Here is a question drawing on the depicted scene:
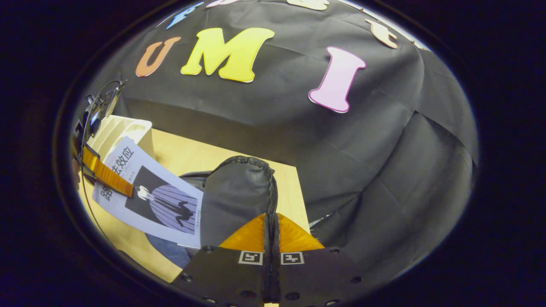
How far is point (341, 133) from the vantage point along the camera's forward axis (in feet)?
1.759

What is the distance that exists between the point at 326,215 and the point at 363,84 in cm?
93.9

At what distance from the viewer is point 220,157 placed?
619 millimetres

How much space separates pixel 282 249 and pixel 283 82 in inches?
21.26

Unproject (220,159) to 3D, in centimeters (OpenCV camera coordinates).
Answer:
(-22.6, -3.9, 61.0)

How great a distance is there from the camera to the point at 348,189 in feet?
2.367

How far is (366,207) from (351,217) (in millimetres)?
128

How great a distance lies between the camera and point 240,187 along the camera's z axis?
0.548 feet

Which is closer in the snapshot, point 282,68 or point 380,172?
point 282,68

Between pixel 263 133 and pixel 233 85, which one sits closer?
pixel 233 85

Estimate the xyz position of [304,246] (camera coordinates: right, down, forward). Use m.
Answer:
(0.024, 0.064, 0.082)

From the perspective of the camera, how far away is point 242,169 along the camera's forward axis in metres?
0.180

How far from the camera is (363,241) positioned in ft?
1.803

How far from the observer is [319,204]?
845mm

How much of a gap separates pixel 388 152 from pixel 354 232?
551 millimetres

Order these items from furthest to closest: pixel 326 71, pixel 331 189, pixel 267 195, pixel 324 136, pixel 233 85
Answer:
pixel 331 189, pixel 324 136, pixel 233 85, pixel 326 71, pixel 267 195

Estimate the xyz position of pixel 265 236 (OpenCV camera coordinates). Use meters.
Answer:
(-0.003, 0.062, 0.098)

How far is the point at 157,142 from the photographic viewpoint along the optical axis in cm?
53.2

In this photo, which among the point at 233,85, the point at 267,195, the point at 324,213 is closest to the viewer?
the point at 267,195

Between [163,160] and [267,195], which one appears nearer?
[267,195]

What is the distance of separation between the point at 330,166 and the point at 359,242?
54.7 cm

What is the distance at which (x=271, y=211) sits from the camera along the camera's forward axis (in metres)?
0.145

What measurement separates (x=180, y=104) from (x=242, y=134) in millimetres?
351
